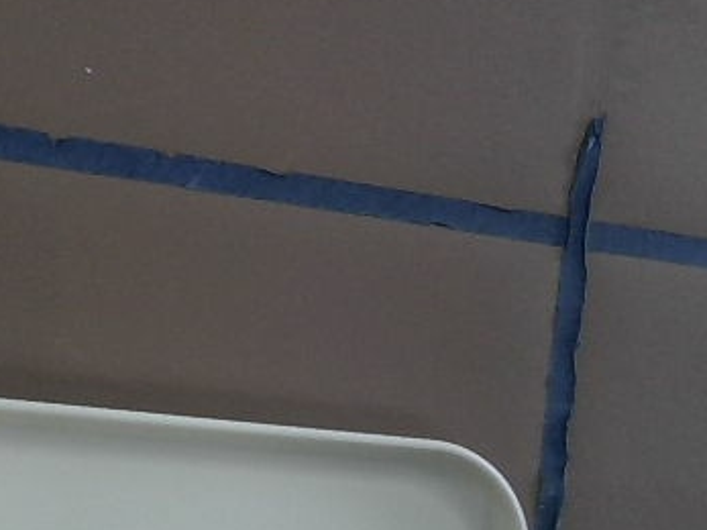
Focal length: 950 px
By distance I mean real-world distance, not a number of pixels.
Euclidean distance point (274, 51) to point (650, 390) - 165 millimetres
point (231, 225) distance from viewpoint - 287 millimetres
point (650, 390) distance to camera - 318 millimetres
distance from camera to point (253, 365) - 284 millimetres
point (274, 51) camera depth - 296 millimetres
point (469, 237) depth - 306 millimetres
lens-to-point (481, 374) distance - 303 millimetres
